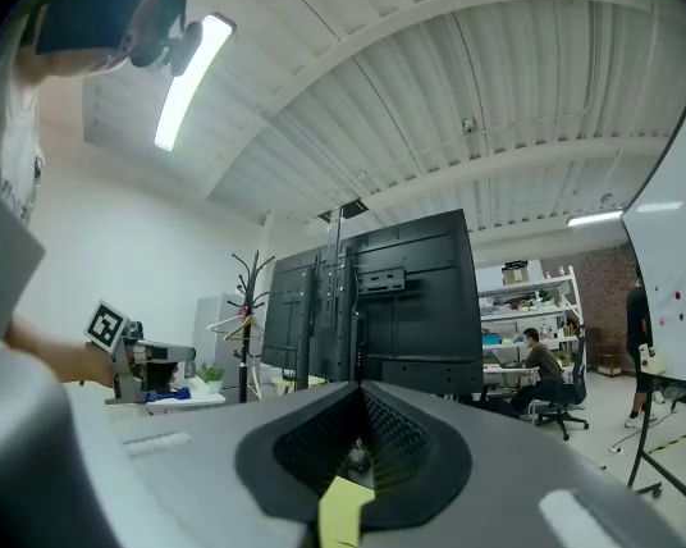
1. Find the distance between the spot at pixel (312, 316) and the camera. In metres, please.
The camera is 0.892 m from the spot at pixel (312, 316).
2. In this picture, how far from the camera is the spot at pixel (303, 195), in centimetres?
The camera is 253.5 cm from the spot at pixel (303, 195).
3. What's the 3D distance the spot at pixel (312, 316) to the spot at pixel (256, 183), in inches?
86.1 in or so.
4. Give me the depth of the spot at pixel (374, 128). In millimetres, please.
1539 mm from the camera.
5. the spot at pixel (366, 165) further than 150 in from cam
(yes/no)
no
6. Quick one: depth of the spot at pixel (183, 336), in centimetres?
Somewhere near 176.6 cm.
